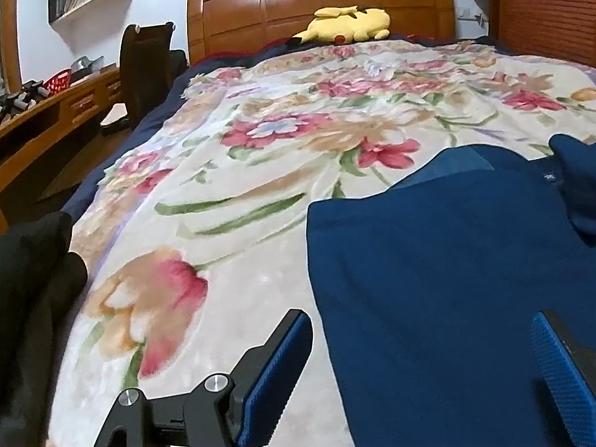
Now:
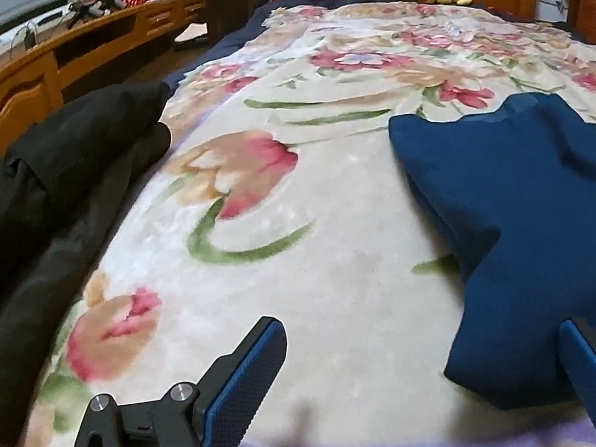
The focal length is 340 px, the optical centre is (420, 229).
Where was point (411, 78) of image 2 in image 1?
[327, 143]
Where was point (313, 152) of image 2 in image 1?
[223, 274]
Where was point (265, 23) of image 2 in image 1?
[184, 95]
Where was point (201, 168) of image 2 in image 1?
[115, 309]
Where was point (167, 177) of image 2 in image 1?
[88, 320]
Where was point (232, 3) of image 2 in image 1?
[148, 78]
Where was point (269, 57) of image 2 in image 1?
[185, 138]
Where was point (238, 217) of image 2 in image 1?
[158, 373]
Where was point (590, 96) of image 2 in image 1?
[527, 118]
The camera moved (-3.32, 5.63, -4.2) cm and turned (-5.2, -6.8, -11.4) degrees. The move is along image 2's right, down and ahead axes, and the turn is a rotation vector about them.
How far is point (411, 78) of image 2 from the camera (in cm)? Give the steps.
Match in image 1: (327, 143)
Lens distortion: too large to triangulate
Depth ≈ 50.0 cm
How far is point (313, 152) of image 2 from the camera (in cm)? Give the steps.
Match in image 1: (223, 274)
Lens distortion: too large to triangulate
Depth ≈ 30.2 cm
